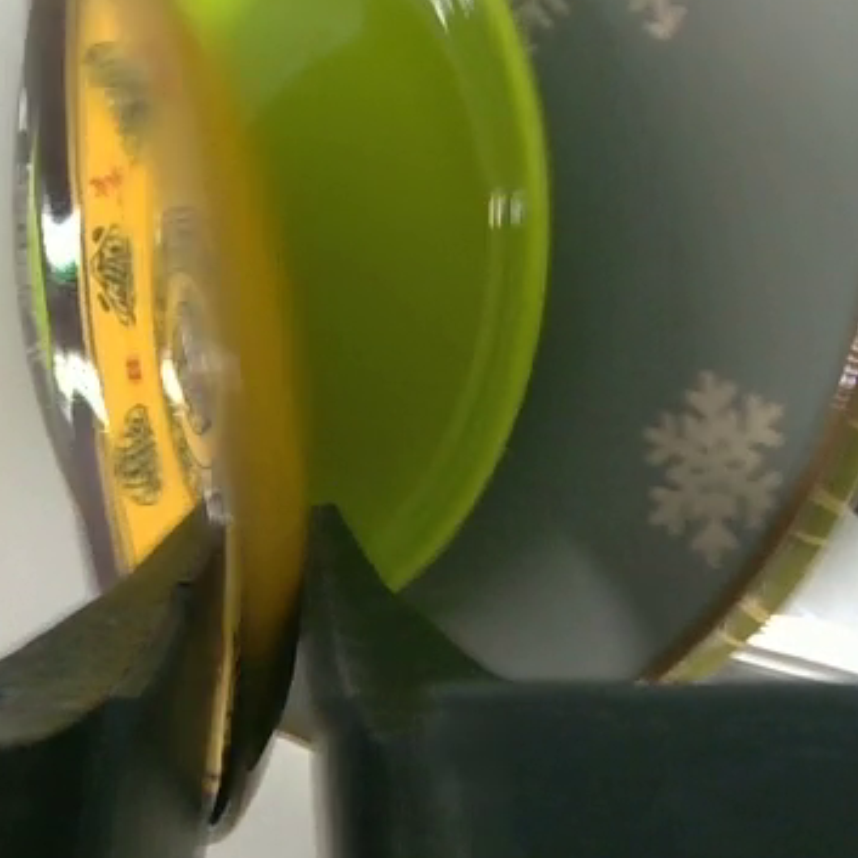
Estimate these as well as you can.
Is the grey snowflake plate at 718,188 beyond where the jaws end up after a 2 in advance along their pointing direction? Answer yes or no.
No.
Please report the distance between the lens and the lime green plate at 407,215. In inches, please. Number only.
6.3
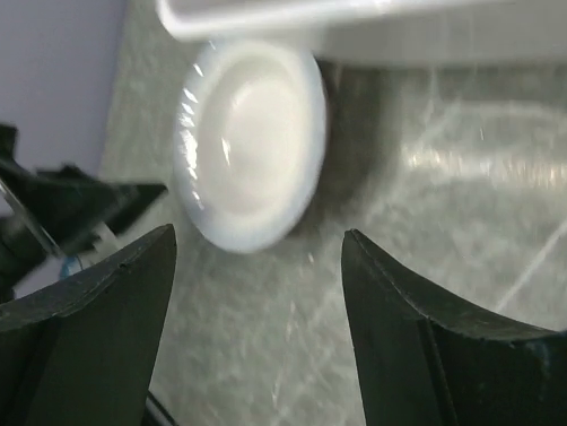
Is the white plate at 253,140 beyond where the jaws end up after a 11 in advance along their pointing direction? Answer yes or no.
No.
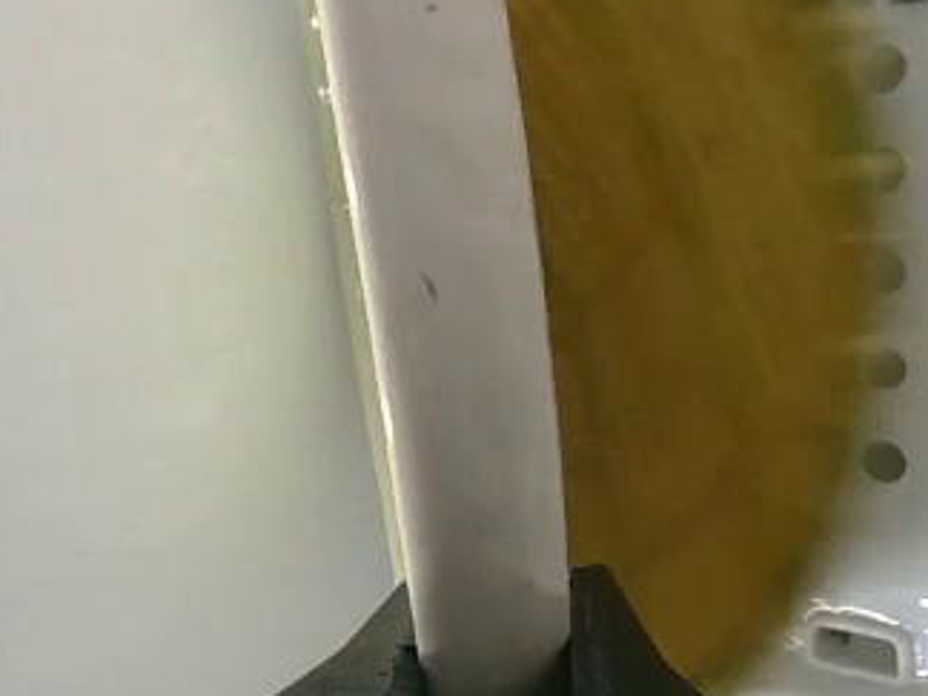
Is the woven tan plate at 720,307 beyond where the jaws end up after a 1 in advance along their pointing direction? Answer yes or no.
Yes.
